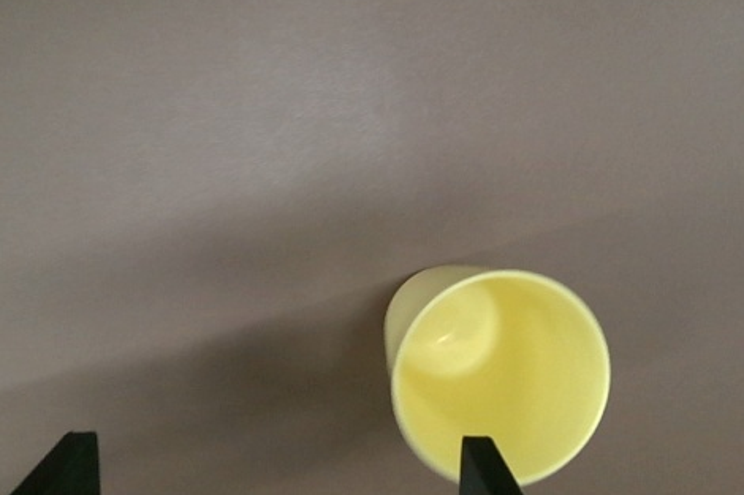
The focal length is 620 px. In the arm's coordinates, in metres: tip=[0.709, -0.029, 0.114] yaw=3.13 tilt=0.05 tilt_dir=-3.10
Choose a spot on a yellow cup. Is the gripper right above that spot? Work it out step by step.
Yellow cup: pixel (497, 353)
Where the gripper would land: (285, 323)
Error right in the image ≈ 0.097 m
Error up in the image ≈ -0.014 m
Image right, in the arm's axes = (cos(yaw), sin(yaw)) = (cos(3.13), sin(3.13)) = (-1.000, 0.012)
Image up, in the arm's axes = (-sin(yaw), cos(yaw)) = (-0.012, -1.000)
Move = error right × image right + error up × image up = 0.097 × (-1.000, 0.012) + (-0.014) × (-0.012, -1.000) = (-0.097, 0.015) m
New position = tip + move = (0.709, -0.029) + (-0.097, 0.015) = (0.612, -0.014) m
Length of the move = √((-0.097)² + 0.015²) = 0.098 m
Lined up (within 0.02 m)? 0.098 ≥ 0.02, so no
